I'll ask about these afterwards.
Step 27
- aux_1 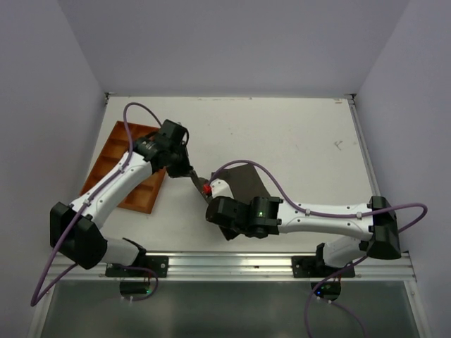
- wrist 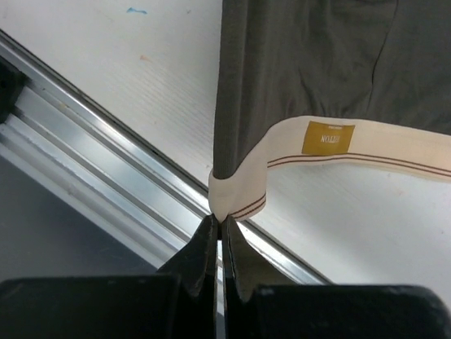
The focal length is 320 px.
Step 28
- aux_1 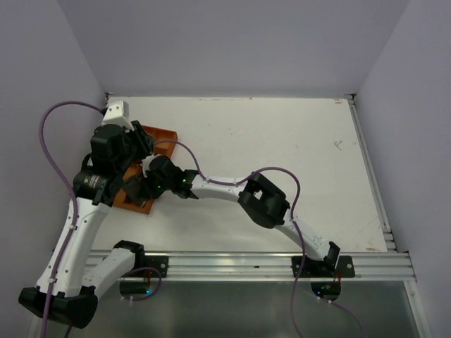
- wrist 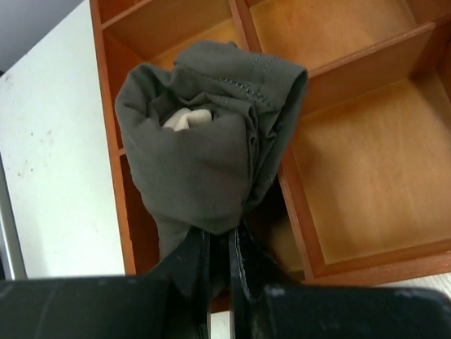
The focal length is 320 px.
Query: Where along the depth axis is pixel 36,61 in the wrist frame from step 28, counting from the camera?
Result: ~288 millimeters
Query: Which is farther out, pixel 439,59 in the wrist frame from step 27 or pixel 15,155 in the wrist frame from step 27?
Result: Pixel 15,155 in the wrist frame from step 27
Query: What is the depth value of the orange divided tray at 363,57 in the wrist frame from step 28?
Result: ~137 millimeters
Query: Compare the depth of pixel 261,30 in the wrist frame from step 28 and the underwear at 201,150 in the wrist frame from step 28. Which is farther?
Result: Pixel 261,30 in the wrist frame from step 28
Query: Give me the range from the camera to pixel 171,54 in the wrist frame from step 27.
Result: ~257 millimeters
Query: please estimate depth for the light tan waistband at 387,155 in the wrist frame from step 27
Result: ~261 millimeters
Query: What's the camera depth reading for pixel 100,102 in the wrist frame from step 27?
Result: ~273 millimeters
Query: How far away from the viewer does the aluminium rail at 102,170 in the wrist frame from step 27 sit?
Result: ~284 millimeters
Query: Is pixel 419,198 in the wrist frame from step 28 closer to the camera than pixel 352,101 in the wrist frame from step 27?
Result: Yes
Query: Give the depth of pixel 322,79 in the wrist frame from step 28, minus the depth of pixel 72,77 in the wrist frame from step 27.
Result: -123 millimeters
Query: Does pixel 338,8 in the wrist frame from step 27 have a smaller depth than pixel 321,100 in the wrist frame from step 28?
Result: No
